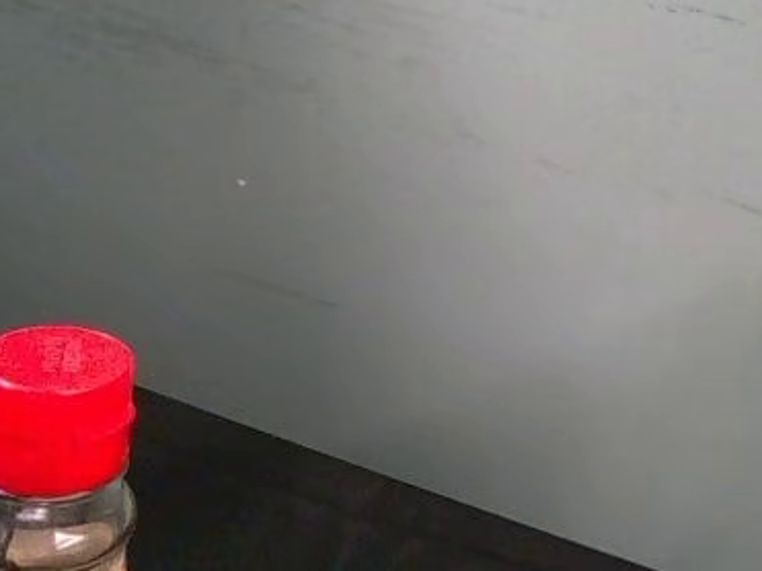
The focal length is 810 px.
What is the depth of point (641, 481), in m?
0.72
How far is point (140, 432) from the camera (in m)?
0.42
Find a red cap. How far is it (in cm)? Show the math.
Position in the image: (54, 385)
Edge pixels: (54, 327), (54, 496)
Span in pixels = 496 - 327 = 169 px
Physical span ~ 3.4 cm
Distance = focal length * physical span / span in pixels = 810 * 3.4 / 169 = 16.3 cm
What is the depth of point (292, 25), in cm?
66.8
